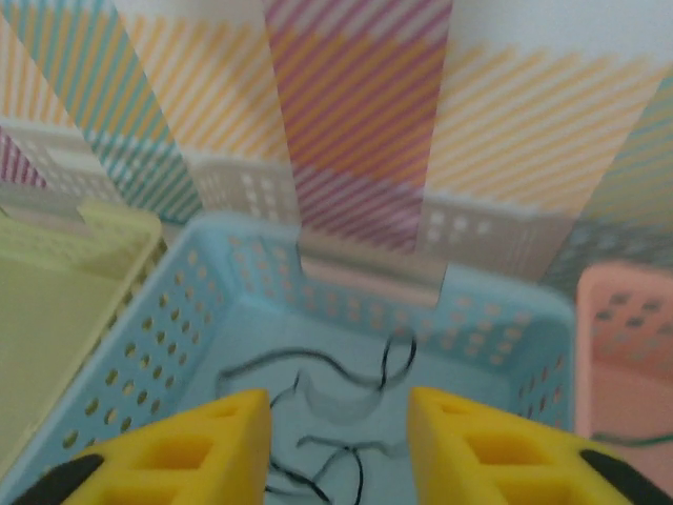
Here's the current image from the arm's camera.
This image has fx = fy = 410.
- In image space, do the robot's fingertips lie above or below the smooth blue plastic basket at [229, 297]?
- Below
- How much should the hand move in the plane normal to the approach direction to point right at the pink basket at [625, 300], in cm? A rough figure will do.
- 14 centimeters right, 4 centimeters down
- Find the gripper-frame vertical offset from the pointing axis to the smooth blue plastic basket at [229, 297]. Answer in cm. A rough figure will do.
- 8 centimeters down
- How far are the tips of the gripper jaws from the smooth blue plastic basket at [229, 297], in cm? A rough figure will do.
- 20 centimeters
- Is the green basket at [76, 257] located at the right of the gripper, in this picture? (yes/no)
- No
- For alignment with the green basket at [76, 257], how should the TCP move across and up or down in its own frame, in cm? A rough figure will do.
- 19 centimeters left, 6 centimeters down
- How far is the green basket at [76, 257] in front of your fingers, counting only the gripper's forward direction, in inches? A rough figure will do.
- 8 inches
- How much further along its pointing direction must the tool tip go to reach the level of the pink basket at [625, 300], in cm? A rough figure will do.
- 10 centimeters
